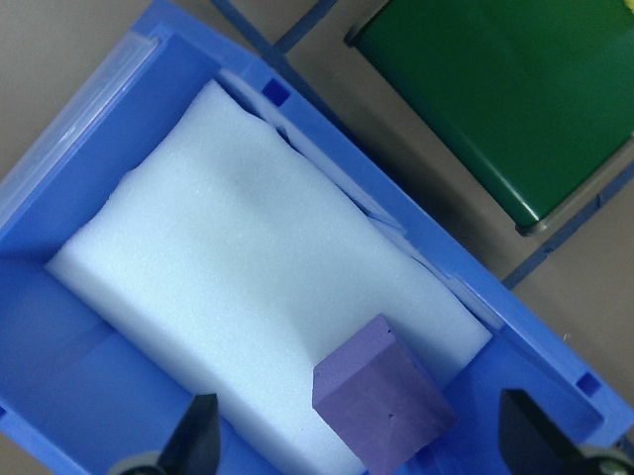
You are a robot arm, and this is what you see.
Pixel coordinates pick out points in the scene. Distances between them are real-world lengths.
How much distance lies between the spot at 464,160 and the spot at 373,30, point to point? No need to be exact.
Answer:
92 millimetres.
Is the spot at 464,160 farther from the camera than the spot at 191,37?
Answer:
Yes.
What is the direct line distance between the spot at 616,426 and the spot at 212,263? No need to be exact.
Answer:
241 millimetres.
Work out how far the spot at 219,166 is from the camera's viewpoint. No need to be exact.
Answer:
303 millimetres.
